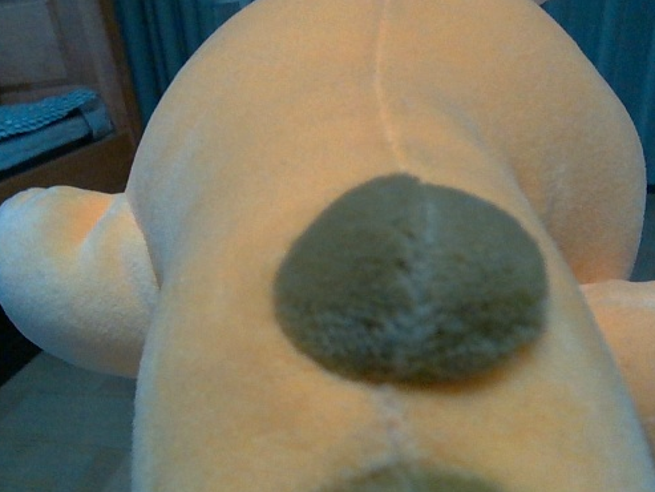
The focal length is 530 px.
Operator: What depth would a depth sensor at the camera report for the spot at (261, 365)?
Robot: ~3 inches.
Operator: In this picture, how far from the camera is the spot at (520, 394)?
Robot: ~3 inches.
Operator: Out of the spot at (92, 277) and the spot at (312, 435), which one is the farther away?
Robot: The spot at (92, 277).
